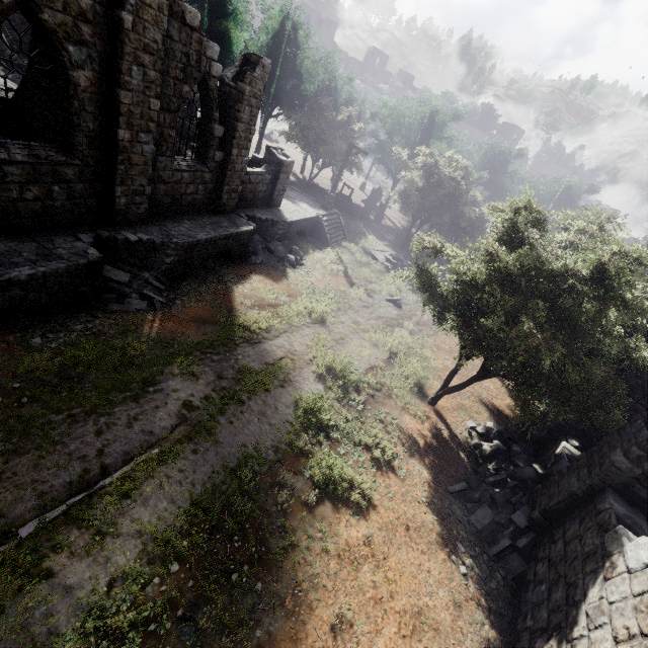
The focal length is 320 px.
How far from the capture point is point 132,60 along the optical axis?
8656 millimetres

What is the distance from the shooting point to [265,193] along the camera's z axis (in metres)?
18.7

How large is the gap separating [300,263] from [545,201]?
1681 inches

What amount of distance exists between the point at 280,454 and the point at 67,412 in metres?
4.70

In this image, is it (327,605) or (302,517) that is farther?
(302,517)

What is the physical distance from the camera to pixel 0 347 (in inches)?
291

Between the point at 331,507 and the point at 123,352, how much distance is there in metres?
6.65

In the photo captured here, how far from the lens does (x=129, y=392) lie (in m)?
7.68

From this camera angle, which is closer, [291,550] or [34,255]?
[291,550]

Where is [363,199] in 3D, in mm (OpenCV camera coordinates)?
(5069, -15719, 41062)

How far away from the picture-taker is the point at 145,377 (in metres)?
8.24

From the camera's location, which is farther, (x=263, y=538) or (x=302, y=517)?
(x=302, y=517)

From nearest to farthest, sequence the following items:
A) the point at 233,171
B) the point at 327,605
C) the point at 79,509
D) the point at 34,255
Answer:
the point at 79,509 < the point at 327,605 < the point at 34,255 < the point at 233,171

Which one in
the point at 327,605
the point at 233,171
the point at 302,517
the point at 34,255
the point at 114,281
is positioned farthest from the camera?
the point at 233,171

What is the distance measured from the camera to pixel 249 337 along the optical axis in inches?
442

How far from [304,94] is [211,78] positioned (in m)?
25.3

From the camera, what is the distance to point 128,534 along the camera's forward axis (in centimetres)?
554

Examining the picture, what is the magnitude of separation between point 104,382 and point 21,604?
421 centimetres

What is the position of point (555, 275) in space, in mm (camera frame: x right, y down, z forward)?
(6226, -1294, 8719)

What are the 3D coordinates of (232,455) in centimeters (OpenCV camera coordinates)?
(-211, 301, 745)

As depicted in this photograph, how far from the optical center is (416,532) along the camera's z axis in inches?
310

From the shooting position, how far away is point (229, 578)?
18.2ft

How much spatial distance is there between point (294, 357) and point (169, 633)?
7481mm
